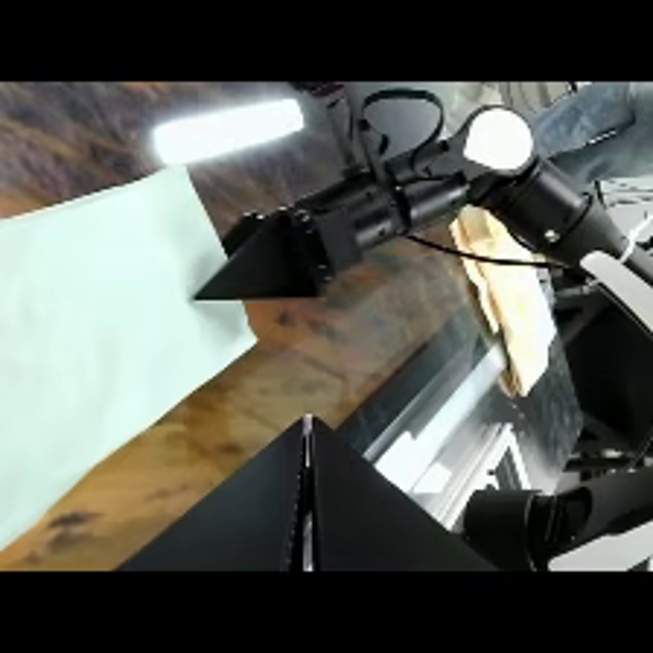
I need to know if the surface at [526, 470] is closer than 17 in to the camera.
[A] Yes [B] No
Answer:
[B]
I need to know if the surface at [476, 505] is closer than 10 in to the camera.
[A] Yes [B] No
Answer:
[B]
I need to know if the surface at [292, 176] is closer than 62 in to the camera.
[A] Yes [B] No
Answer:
[A]
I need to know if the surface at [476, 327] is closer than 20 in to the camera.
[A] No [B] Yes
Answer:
[A]
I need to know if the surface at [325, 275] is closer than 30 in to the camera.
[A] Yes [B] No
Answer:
[A]
